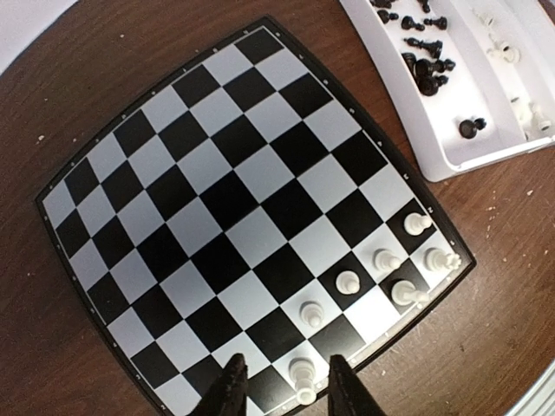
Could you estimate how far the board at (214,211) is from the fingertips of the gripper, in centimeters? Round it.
13 centimeters.
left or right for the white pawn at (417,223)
Right.
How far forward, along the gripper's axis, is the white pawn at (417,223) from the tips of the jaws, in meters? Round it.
0.11 meters.
